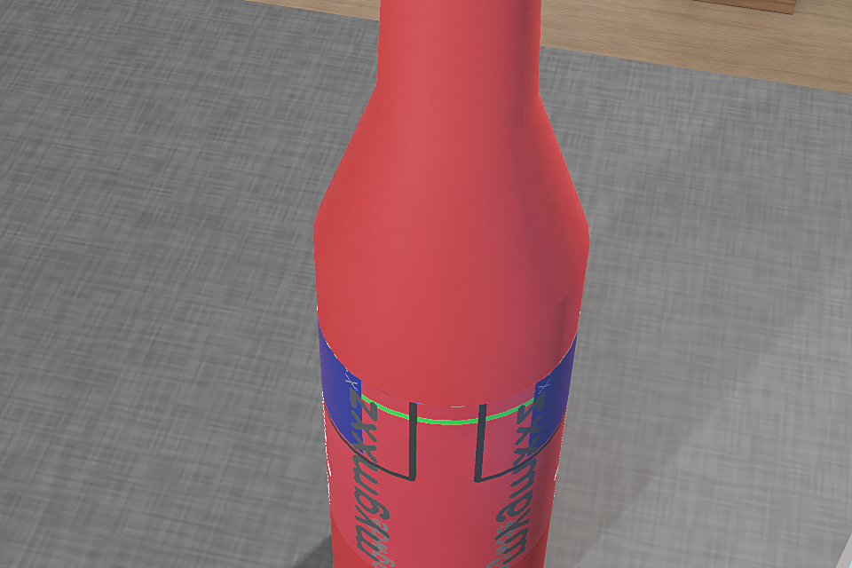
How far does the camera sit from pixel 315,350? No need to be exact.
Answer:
About 47 cm
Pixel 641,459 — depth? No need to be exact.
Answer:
About 44 cm
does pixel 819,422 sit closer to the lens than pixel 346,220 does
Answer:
No
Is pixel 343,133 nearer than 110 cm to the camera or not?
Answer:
Yes
